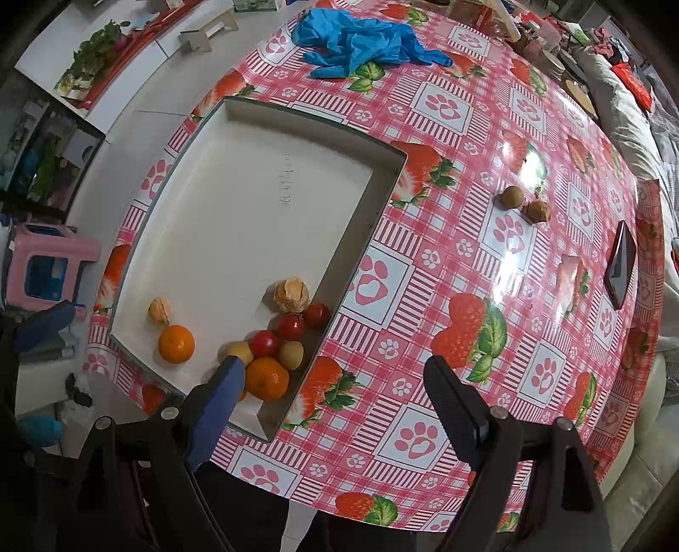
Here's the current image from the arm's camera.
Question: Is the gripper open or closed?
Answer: Open

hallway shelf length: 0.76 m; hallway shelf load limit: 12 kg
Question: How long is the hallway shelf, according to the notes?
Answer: The hallway shelf is 0.76 m long.

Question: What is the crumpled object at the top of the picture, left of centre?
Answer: A blue cloth or plastic bag

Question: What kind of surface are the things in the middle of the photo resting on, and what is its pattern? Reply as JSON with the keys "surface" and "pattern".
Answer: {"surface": "table with a tablecloth", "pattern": "red and white checks with strawberries and paw prints"}

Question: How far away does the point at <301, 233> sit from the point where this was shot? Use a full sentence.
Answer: In camera coordinates, the point at <301, 233> has a depth of 23.6 cm.

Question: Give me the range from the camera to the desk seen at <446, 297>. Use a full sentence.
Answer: Along the camera's viewing axis, the desk seen at <446, 297> is 23.6 cm out.

